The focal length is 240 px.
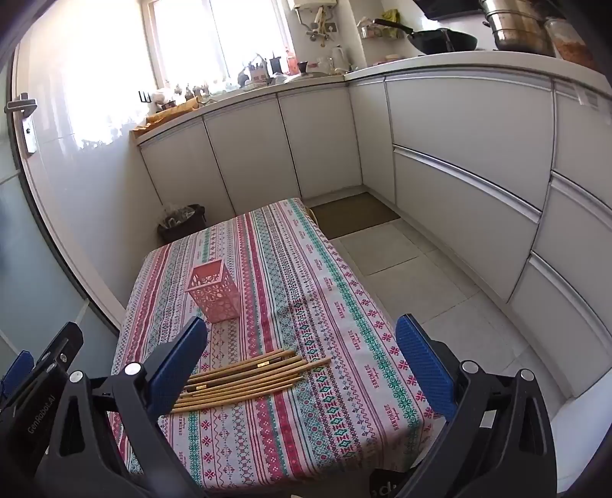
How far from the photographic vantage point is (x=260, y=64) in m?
1.277

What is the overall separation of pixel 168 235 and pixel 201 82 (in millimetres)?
1243

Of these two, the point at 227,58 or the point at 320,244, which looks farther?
the point at 227,58

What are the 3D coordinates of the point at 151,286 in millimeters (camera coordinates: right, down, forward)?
(-445, 97, 592)

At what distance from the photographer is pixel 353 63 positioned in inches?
49.57

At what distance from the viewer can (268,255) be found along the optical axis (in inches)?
23.85

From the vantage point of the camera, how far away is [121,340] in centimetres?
43.5

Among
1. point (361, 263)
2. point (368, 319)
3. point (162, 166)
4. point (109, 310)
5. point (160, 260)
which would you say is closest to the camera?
point (368, 319)

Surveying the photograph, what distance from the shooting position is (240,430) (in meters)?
0.262

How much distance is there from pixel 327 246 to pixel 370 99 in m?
0.848

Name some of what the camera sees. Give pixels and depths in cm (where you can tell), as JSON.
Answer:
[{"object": "wok", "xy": [443, 40]}, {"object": "chopsticks", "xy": [245, 377], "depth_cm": 33.7}, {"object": "holder", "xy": [214, 289], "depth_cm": 40.4}]

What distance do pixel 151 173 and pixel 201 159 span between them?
310 millimetres

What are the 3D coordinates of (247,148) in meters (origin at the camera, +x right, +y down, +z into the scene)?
(-0.291, -0.566, 1.156)

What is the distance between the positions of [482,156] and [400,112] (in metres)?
0.427

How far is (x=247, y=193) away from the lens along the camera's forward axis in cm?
129.8

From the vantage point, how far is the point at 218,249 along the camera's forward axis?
0.677m

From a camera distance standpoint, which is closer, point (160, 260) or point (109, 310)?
point (109, 310)

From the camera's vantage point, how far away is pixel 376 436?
0.728 ft
